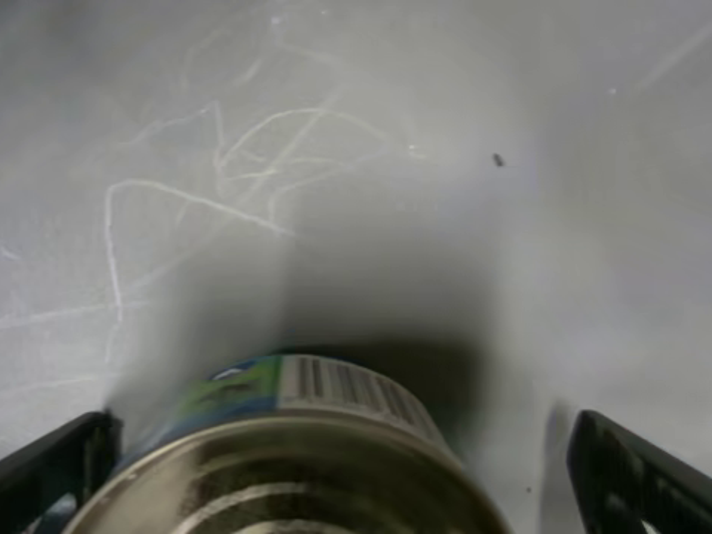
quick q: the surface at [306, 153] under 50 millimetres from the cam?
No.
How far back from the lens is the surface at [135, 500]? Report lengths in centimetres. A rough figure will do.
Approx. 7 centimetres.
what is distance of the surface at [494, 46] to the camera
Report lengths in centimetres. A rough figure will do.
Approx. 10 centimetres.
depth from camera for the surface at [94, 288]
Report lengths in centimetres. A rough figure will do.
Approx. 9 centimetres.
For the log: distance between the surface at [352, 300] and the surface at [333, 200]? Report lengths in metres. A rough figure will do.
Approx. 0.02 metres.
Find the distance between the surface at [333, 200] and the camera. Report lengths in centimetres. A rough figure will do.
Approx. 10 centimetres.
